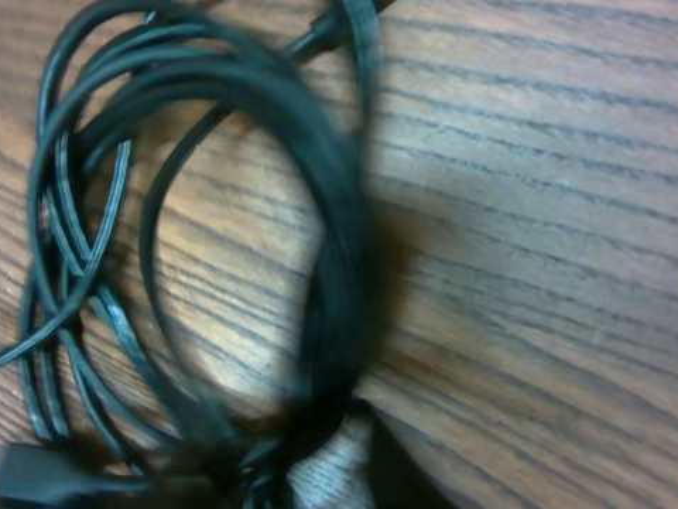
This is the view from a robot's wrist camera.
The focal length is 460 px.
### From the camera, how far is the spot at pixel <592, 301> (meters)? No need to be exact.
0.12 m.

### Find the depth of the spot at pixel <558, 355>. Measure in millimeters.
118 mm.

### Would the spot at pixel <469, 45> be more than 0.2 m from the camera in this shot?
No.

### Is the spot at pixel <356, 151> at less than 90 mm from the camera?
No.

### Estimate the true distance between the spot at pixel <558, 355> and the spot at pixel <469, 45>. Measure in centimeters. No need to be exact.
8 cm.

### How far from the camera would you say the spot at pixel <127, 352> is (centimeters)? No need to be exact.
13 cm.

